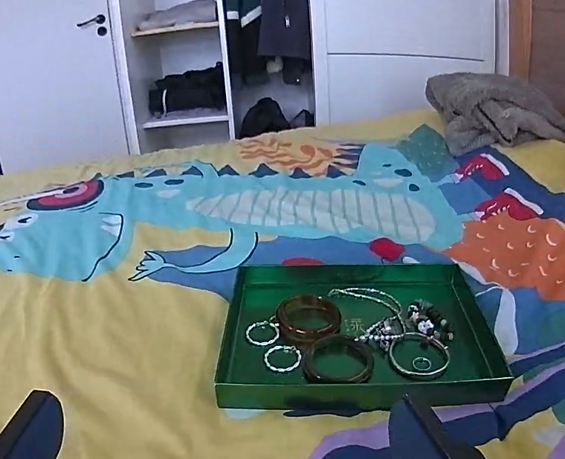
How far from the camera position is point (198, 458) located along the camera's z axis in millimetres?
366

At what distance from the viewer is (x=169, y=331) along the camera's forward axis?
1.724 ft

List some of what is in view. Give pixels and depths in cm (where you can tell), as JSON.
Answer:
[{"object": "silver chain necklace", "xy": [374, 297]}, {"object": "green metal tray", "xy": [365, 399], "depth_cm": 41.3}, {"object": "silver bangle", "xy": [418, 358]}, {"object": "open wardrobe", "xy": [209, 8], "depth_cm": 167.1}, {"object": "dark bead bracelet", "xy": [430, 322]}]

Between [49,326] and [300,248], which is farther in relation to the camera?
[300,248]

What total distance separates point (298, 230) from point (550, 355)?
43.2cm

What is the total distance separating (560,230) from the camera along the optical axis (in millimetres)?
596

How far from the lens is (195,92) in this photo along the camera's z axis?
1778 mm

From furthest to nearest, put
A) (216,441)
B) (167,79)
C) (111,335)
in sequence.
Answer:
(167,79)
(111,335)
(216,441)

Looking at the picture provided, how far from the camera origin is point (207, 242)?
2.389ft

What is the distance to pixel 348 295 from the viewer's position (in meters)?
0.586

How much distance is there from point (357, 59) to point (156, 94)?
83.3 centimetres

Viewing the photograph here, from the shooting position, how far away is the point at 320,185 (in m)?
0.930

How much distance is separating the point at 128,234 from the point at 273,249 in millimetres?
266

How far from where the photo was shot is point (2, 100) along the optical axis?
7.003 ft

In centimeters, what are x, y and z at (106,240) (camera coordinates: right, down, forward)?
(-30.2, 1.7, 74.8)

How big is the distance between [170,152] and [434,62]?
3.456ft

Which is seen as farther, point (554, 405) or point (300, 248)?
point (300, 248)

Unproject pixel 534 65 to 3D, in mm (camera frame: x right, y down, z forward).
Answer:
(832, -545, 1269)
